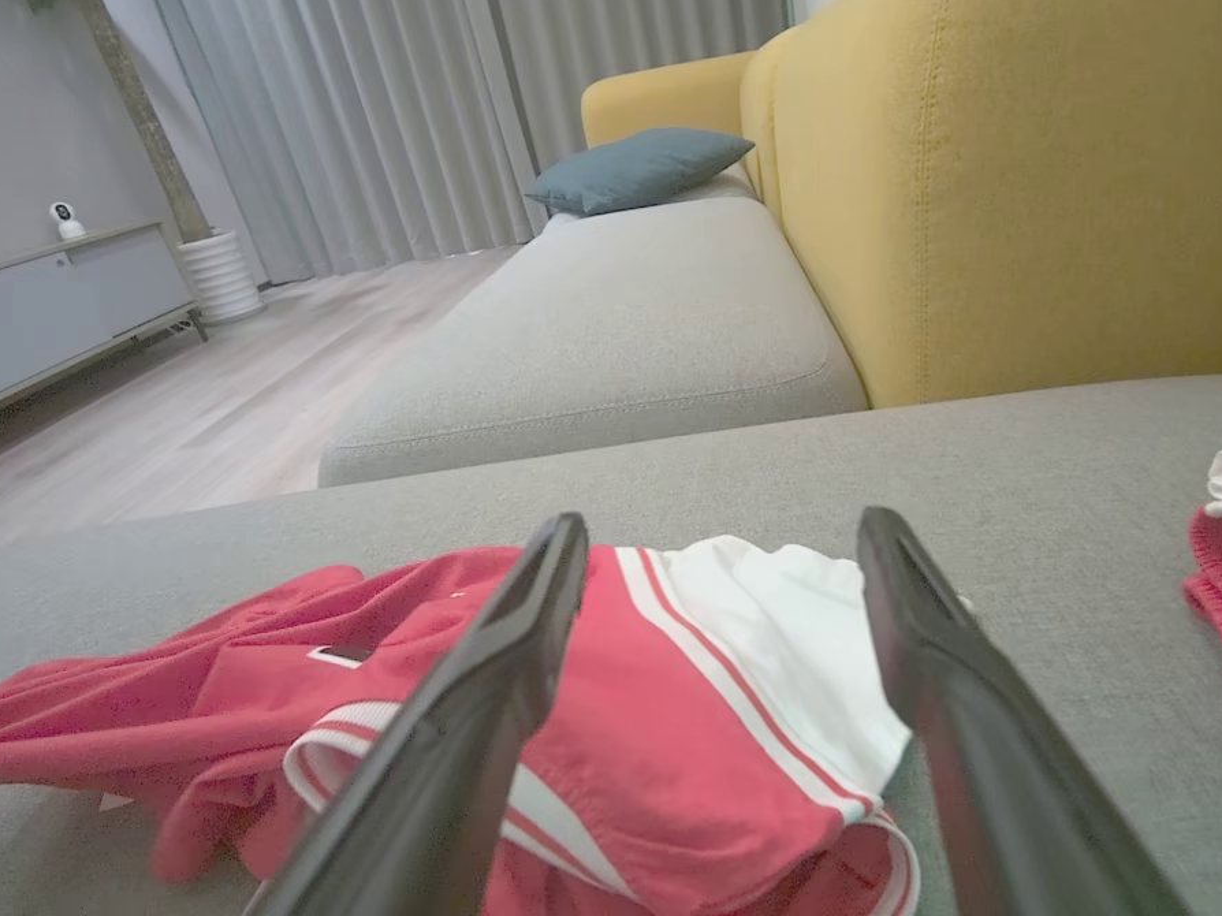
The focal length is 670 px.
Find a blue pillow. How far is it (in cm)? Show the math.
Position in the image: (641, 168)
Opposite edges: (543, 203), (737, 136)
Apparent span = sqrt((737 - 543)^2 + (203 - 136)^2) = 205 px
Real span ≈ 52.8 cm
Distance = focal length * real span / apparent span = 670 * 52.8 / 205 = 172.6 cm
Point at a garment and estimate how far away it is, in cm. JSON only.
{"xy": [715, 747], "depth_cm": 18.1}
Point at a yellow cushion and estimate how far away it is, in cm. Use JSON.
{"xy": [1043, 86], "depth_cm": 45.3}
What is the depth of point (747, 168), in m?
1.910
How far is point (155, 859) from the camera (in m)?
0.206
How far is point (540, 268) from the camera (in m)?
1.083
